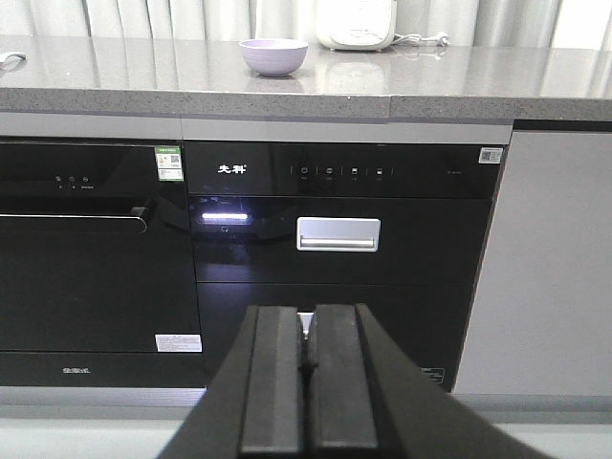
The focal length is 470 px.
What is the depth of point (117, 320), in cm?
102.4
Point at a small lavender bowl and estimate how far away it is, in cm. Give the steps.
Position in the image: (271, 56)
Endpoints: (243, 57), (304, 57)
Apparent size = 304 − 243 = 61 px
Real size ≈ 11.6 cm
Depth = focal length × real size ÷ apparent size = 470 × 11.6 ÷ 61 = 89.4 cm
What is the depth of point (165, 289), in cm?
98.7
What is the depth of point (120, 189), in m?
0.883
